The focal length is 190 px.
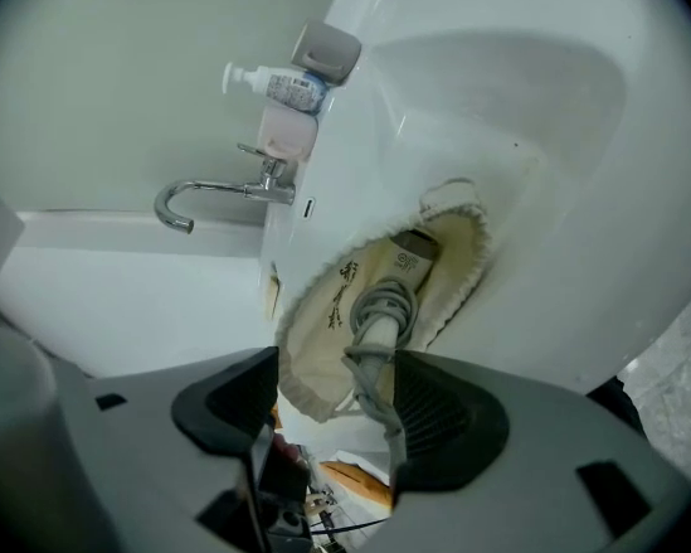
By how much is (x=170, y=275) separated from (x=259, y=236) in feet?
1.098

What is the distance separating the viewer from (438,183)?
229 millimetres

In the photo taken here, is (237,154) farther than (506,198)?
Yes

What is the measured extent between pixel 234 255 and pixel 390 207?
482mm

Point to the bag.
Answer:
(321, 316)

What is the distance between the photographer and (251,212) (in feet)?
1.911

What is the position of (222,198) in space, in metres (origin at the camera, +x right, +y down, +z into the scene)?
(-0.392, -0.244, 0.508)

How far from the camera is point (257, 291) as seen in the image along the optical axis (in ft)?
2.255

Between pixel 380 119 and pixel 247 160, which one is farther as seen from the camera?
pixel 247 160

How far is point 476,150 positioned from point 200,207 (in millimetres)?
712

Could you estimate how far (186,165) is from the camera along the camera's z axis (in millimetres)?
389

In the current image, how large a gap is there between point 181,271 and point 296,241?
42.0cm

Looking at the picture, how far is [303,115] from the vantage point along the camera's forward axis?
252mm

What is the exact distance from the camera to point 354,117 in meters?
0.251

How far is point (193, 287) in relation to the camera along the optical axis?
0.563m

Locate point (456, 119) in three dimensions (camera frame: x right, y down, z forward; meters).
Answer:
(0.140, -0.192, 0.173)

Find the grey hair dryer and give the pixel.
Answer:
[409,260]

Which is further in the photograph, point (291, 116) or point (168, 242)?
point (168, 242)

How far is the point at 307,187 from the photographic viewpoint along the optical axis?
33.5 centimetres
